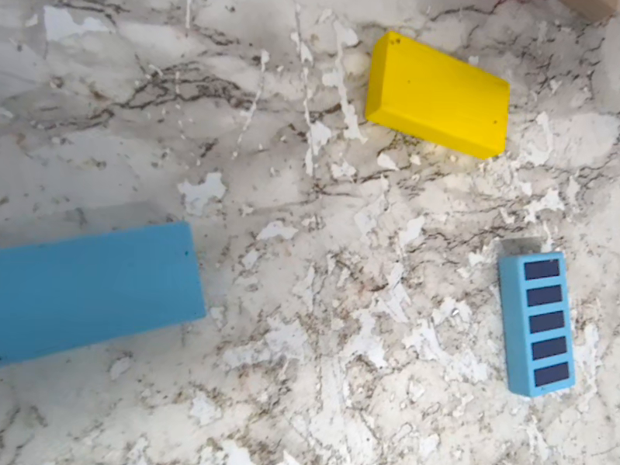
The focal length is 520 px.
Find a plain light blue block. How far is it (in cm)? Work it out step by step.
Location: (80, 291)
Opposite edges: (72, 239), (93, 343)
Apparent size = sqrt((93 - 72)**2 + (343 - 239)**2) = 106 px
True size ~ 2.8 cm
Depth = focal length * true size / apparent size = 520 * 2.8 / 106 = 13.7 cm
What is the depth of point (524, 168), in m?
0.249
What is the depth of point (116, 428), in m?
0.164
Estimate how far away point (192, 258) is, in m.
0.163
